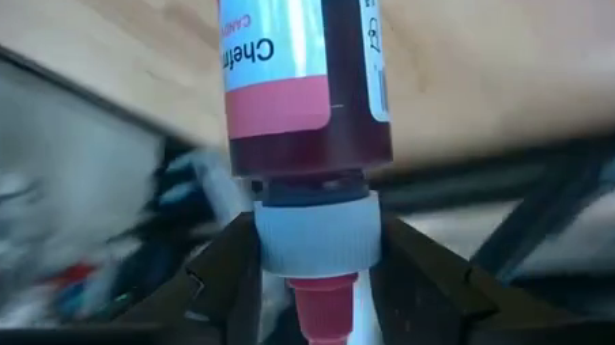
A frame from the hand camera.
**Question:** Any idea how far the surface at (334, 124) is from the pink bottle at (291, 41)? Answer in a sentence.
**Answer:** The surface at (334, 124) and the pink bottle at (291, 41) are 16 millimetres apart.

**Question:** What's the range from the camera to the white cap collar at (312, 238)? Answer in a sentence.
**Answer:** From where the picture was taken, the white cap collar at (312, 238) is about 83 millimetres away.

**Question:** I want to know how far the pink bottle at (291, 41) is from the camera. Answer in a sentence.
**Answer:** The depth of the pink bottle at (291, 41) is 76 millimetres.

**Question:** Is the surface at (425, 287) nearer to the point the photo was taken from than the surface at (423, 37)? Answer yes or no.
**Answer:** Yes

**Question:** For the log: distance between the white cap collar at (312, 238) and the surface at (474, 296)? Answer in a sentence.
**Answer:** Taking depth into account, the white cap collar at (312, 238) and the surface at (474, 296) are 29 millimetres apart.

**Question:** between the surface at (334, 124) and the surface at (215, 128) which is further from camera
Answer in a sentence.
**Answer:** In terms of distance to the camera, between the surface at (334, 124) and the surface at (215, 128) the larger belongs to the surface at (215, 128).

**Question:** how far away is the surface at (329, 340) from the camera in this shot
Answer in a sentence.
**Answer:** From where the picture was taken, the surface at (329, 340) is about 88 millimetres away.

